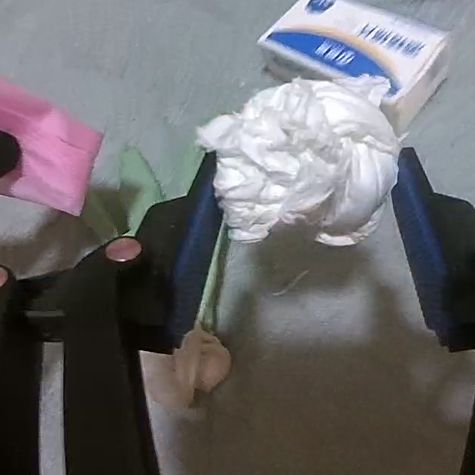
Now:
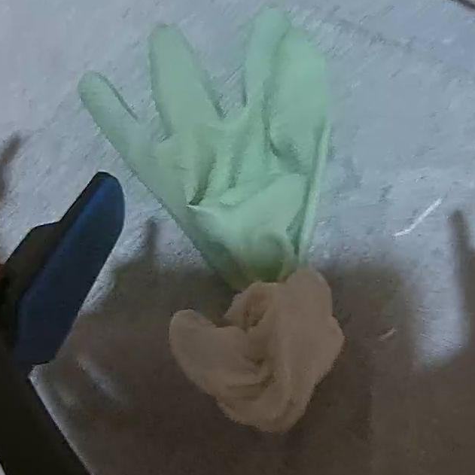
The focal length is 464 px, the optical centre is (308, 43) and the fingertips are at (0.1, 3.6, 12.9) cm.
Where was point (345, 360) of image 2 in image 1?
[235, 373]
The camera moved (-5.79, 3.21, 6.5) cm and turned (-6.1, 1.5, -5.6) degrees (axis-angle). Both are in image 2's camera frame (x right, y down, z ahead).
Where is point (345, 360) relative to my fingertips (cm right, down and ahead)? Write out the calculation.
Same point in image 1: (235, 373)
Lens distortion: too large to triangulate
Estimated depth ≈ 11.0 cm
Right of the camera ≈ 1.1 cm
Down from the camera ≈ 9.1 cm
Offset = (right, down, depth) − fingertips = (1.1, 9.1, 11.0) − (0.1, 3.6, 12.9) = (1.0, 5.5, -1.9) cm
Between the fingers? no
